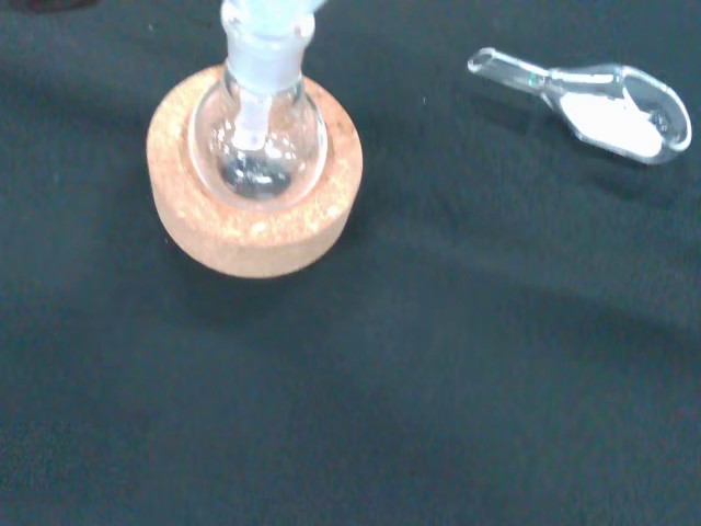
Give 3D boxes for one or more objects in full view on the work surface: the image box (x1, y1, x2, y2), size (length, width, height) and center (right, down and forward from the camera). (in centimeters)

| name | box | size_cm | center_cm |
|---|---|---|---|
| glass weighing funnel | [468, 48, 692, 164] | [10.5, 3.2, 2.5] | [10.6, -7.4, 31.1] |

